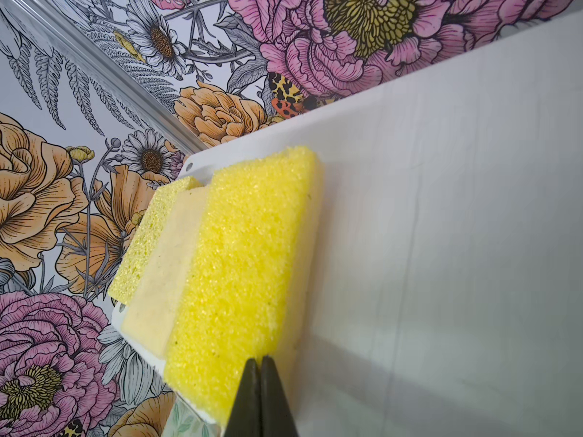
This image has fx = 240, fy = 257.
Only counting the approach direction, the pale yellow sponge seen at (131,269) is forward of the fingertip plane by 133 mm.
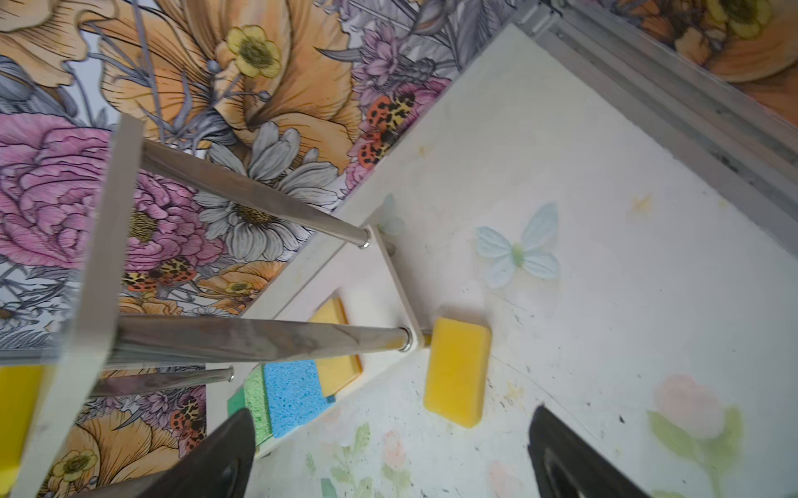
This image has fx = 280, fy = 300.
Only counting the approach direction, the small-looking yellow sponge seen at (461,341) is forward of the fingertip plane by 203 mm.
